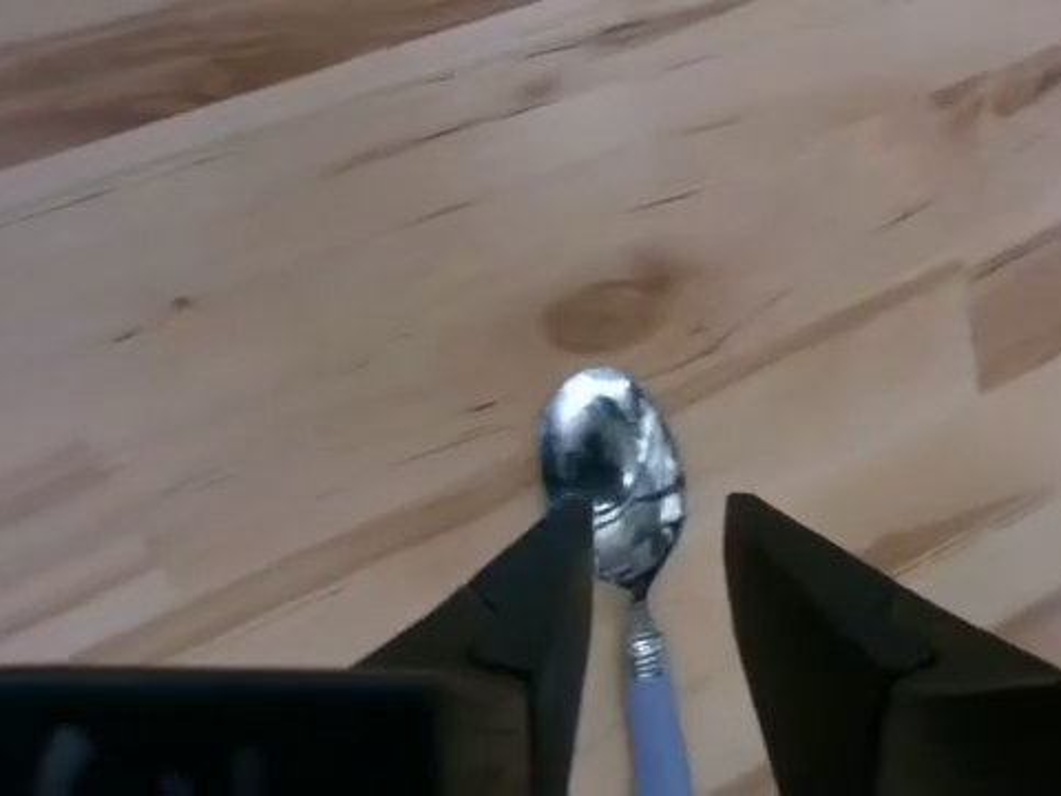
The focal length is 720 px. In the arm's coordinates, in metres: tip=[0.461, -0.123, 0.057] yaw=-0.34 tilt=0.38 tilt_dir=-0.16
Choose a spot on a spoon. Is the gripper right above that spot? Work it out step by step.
Spoon: at (611, 465)
Where the gripper would land: (554, 423)
Error right in the image ≈ 0.013 m
Error up in the image ≈ -0.011 m
Image right, in the arm's axes = (cos(yaw), sin(yaw)) = (cos(-0.34), sin(-0.34)) = (0.943, -0.333)
Image up, in the arm's axes = (-sin(yaw), cos(yaw)) = (0.333, 0.943)
Move = error right × image right + error up × image up = 0.013 × (0.943, -0.333) + (-0.011) × (0.333, 0.943) = (0.009, -0.015) m
Goal = tip + move = (0.461, -0.123) + (0.009, -0.015) = (0.470, -0.138) m
Length of the move = √(0.009² + (-0.015)²) = 0.017 m
Lined up (within 0.02 m)? 0.017 < 0.02, so yes
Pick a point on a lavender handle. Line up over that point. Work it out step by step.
Lavender handle: at (655, 728)
Where the gripper would land: (554, 423)
Error right in the image ≈ 0.025 m
Error up in the image ≈ -0.089 m
Image right, in the arm's axes = (cos(yaw), sin(yaw)) = (cos(-0.34), sin(-0.34)) = (0.943, -0.333)
Image up, in the arm's axes = (-sin(yaw), cos(yaw)) = (0.333, 0.943)
Move = error right × image right + error up × image up = 0.025 × (0.943, -0.333) + (-0.089) × (0.333, 0.943) = (-0.006, -0.092) m
Goal = tip + move = (0.461, -0.123) + (-0.006, -0.092) = (0.455, -0.215) m
Length of the move = √((-0.006)² + (-0.092)²) = 0.092 m
Lined up before the move (within 0.02 m)? 0.092 ≥ 0.02, so no
